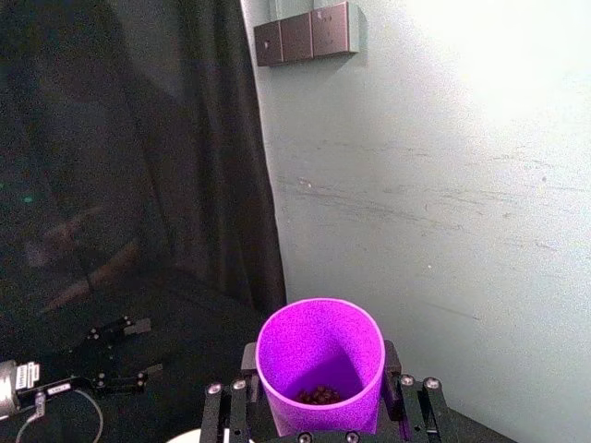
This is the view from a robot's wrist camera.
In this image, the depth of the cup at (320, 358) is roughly 17 centimeters.
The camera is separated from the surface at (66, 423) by 49 centimeters.
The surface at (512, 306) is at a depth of 67 centimeters.
